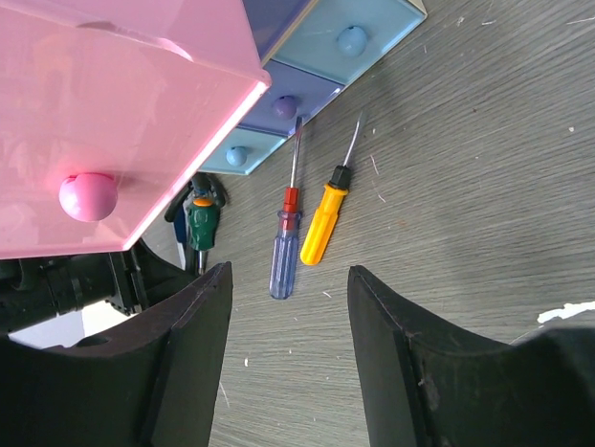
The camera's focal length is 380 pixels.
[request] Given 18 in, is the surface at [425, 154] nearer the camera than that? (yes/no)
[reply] Yes.
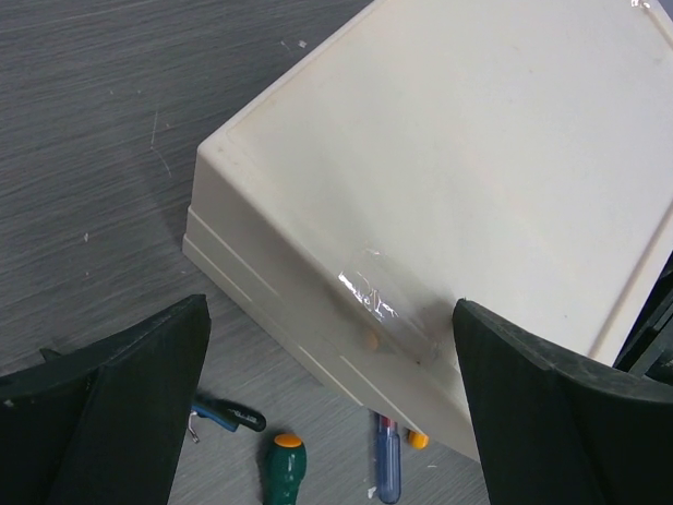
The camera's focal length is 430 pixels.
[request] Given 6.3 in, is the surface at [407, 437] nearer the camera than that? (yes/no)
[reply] No.
